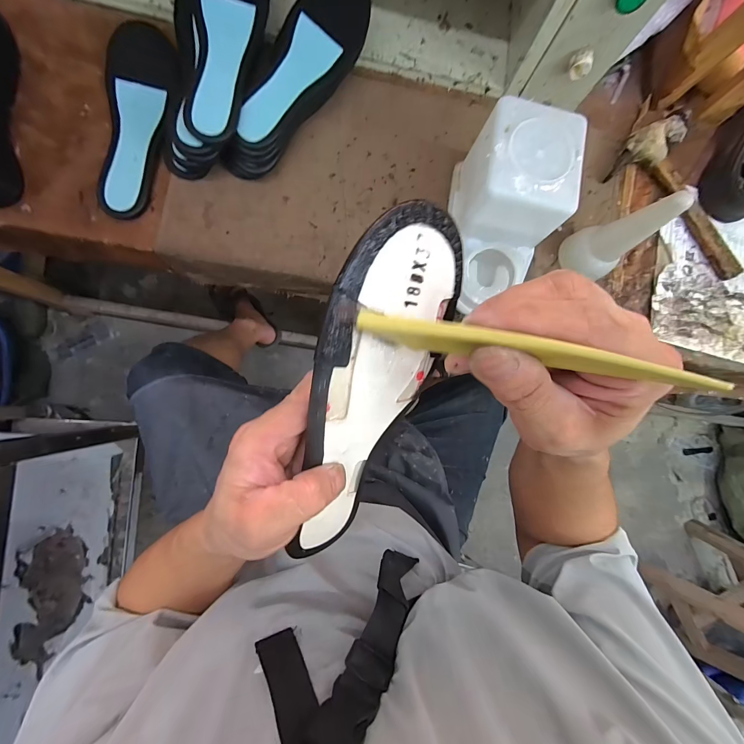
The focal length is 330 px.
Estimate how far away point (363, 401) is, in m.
0.179
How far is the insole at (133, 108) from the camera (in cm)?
39.5
